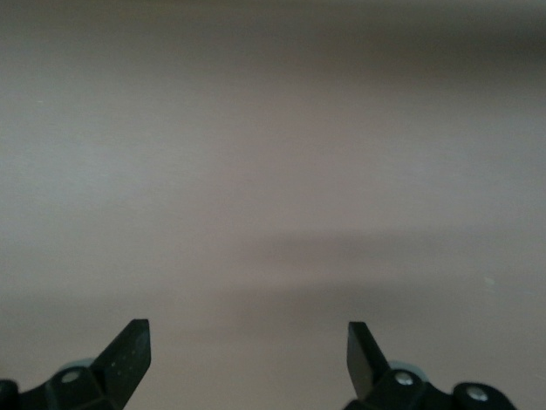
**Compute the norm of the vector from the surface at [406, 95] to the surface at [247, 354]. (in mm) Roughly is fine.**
349 mm

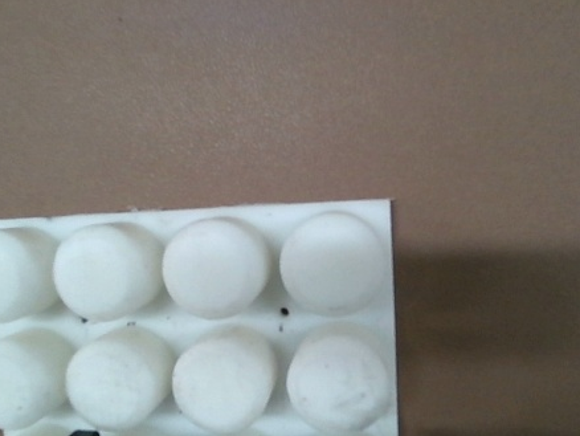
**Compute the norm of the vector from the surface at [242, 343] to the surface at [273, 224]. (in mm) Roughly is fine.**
34 mm

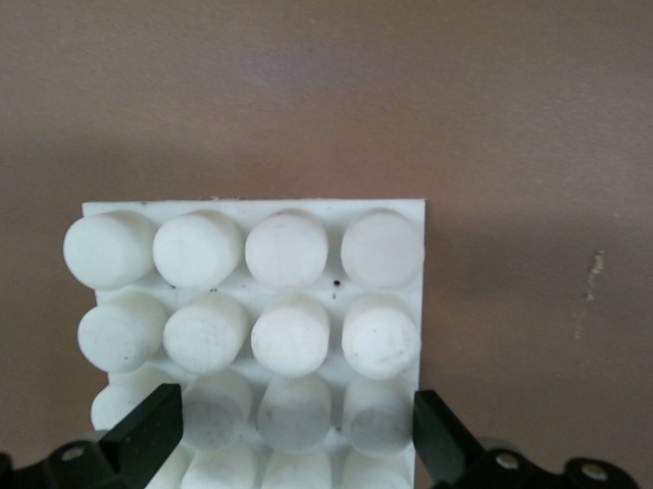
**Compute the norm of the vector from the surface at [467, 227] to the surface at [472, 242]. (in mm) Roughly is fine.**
6 mm

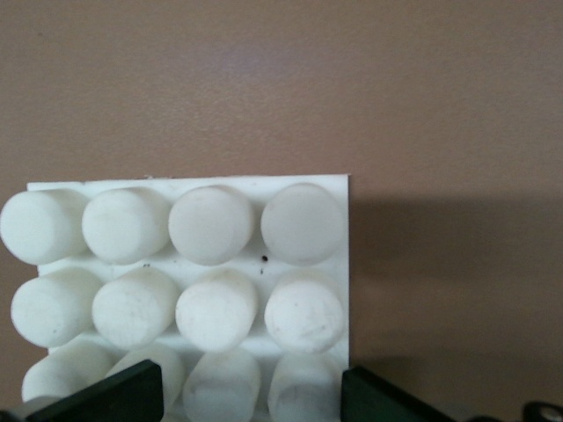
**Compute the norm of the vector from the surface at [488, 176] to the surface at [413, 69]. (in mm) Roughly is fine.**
47 mm

